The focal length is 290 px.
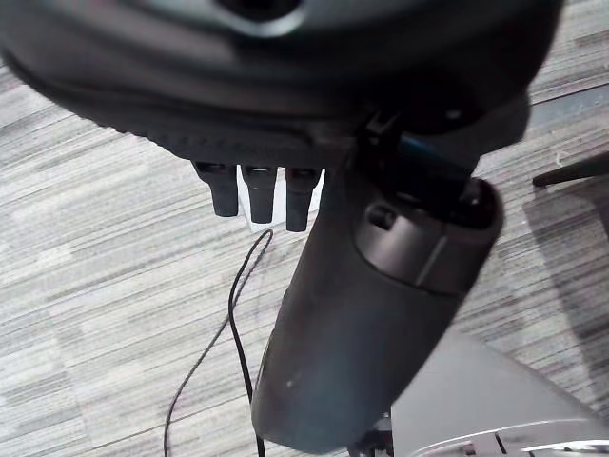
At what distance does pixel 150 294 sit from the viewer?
2.199 feet

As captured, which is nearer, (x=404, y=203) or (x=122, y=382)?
(x=404, y=203)

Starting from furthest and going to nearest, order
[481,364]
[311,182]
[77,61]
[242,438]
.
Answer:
1. [242,438]
2. [481,364]
3. [311,182]
4. [77,61]

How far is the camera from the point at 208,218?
674mm

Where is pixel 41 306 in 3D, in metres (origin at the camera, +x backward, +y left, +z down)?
(-0.676, 0.624, 0.160)

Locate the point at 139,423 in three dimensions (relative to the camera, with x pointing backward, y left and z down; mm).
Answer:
(-657, 380, 422)

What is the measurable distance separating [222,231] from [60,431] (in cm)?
59.8

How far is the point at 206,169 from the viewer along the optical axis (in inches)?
4.88

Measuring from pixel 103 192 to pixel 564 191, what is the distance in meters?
1.07

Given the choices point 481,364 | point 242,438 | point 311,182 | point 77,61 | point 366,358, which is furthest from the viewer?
point 242,438

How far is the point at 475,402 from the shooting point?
19.4 cm

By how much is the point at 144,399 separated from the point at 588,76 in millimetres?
1277

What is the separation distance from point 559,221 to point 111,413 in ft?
3.64

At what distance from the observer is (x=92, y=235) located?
0.68 metres

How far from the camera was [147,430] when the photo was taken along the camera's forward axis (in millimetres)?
655

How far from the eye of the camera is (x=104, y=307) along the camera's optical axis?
0.67m

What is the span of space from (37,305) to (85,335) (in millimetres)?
138

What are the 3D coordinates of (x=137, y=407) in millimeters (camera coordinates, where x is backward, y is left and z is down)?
(-659, 385, 388)

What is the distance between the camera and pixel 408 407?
19.6 cm

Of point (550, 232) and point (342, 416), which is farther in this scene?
point (550, 232)

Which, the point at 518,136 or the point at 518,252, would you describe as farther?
the point at 518,252

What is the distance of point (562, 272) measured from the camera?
0.66 m

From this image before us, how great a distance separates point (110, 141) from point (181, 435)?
704 millimetres
